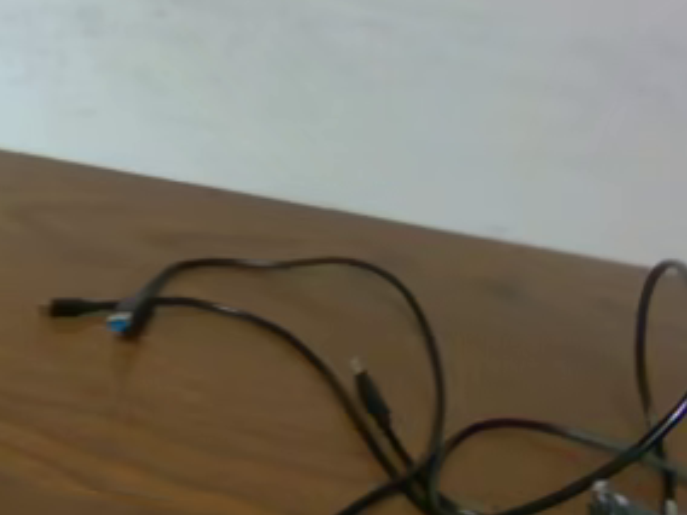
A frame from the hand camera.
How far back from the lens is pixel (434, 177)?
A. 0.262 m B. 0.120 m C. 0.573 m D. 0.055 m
C.
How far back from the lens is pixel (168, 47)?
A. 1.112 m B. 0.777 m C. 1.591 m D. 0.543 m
D.
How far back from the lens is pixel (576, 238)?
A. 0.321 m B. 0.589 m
B.
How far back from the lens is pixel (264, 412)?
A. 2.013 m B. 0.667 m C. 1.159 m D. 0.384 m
D.
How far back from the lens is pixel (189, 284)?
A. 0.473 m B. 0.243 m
A.
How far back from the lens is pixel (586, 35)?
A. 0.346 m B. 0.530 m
B.
